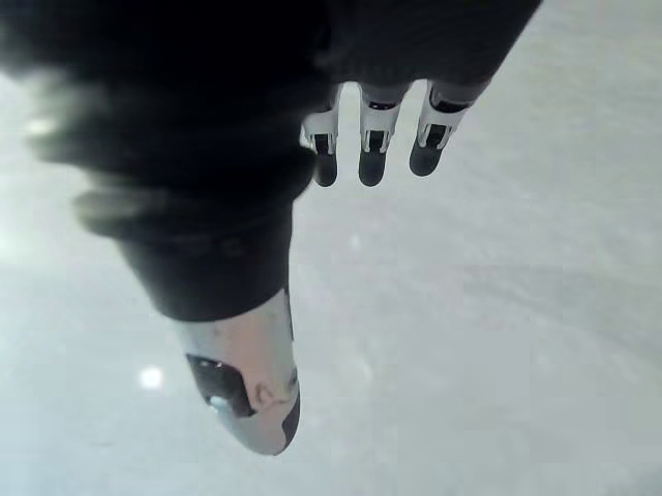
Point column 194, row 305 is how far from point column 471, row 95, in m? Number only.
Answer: 0.101
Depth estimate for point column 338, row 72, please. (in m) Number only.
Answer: 0.059
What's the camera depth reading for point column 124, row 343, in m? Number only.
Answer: 0.250
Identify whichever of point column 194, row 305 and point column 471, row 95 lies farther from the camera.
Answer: point column 471, row 95
